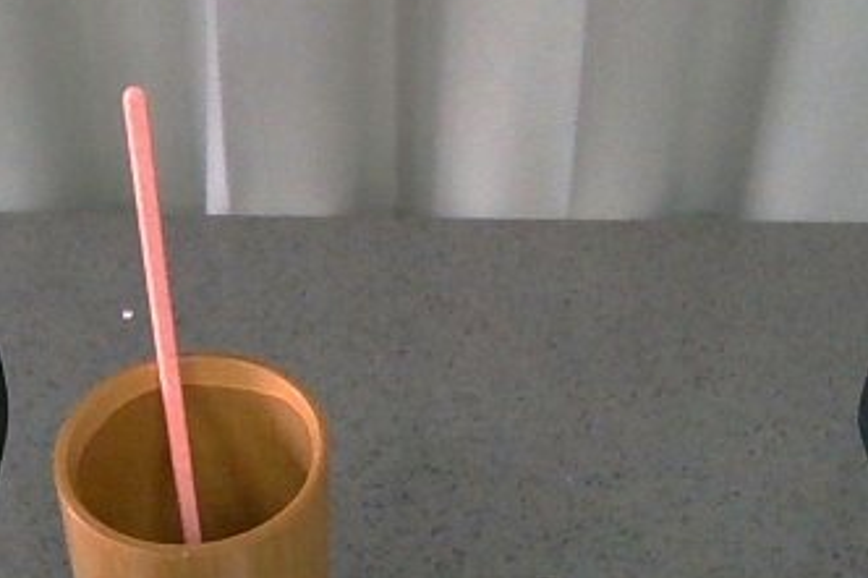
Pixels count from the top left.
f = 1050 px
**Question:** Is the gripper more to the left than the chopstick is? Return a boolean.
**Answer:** False

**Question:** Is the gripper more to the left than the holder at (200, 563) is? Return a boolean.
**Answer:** False

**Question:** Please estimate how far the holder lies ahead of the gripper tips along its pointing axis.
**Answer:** 10.8 cm

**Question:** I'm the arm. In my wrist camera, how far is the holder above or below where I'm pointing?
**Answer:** 16.8 cm down

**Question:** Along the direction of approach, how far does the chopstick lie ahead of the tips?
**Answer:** 18.3 cm

